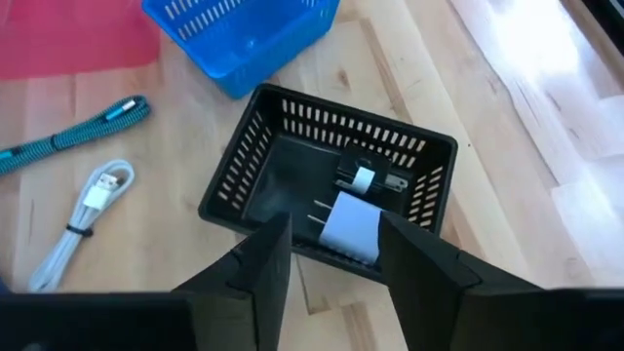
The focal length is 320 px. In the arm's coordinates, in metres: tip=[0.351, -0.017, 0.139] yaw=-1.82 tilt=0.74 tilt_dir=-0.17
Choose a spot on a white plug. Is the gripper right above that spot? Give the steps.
White plug: pixel (348, 223)
Going straight down, the gripper lands at: (338, 260)
Error right in the image: about 0.008 m
Error up in the image: about 0.028 m
Image right, in the arm's axes = (cos(yaw), sin(yaw)) = (cos(-1.82), sin(-1.82)) = (-0.247, -0.969)
Image up, in the arm's axes = (-sin(yaw), cos(yaw)) = (0.969, -0.247)
Move = error right * image right + error up * image up = 0.008 * (-0.247, -0.969) + 0.028 * (0.969, -0.247) = (0.025, -0.015) m
Target = tip + move = (0.351, -0.017) + (0.025, -0.015) = (0.376, -0.032) m
Length of the move = sqrt(0.025^2 + (-0.015)^2) = 0.029 m
Lined up (within 0.02 m)? 0.029 >= 0.02, so no
